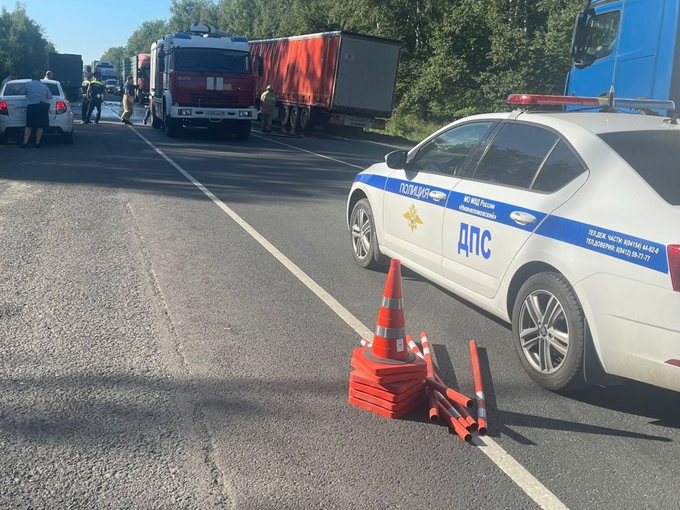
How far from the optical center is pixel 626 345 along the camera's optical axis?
158 inches

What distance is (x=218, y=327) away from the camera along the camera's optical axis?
5.57 m

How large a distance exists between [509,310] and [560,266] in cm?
66

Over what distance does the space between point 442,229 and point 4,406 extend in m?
3.19

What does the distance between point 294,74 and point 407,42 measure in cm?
1311

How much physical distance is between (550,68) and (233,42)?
16.2m

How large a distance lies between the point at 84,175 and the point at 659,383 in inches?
458

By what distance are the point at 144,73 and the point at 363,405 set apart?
39384 mm

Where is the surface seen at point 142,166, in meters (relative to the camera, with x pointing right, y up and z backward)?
(-3.94, 1.77, -15.26)

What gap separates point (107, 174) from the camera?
13.8 m

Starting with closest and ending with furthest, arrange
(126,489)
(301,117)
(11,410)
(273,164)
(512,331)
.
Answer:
(126,489), (11,410), (512,331), (273,164), (301,117)

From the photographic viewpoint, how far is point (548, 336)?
4.56 metres

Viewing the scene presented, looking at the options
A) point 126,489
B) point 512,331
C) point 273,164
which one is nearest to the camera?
point 126,489

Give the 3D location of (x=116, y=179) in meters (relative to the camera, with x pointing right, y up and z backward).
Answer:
(-3.87, 1.31, -13.23)

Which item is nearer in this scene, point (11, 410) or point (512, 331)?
point (11, 410)

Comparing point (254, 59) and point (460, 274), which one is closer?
point (460, 274)

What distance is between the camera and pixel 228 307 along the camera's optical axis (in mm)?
6086

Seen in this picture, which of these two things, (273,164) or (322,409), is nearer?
(322,409)

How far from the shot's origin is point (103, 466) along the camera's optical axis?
11.6ft

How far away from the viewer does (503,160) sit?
17.5 ft

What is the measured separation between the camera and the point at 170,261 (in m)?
7.50

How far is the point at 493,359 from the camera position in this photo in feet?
16.9

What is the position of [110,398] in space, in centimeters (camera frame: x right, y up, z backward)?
(-127, -79, -428)
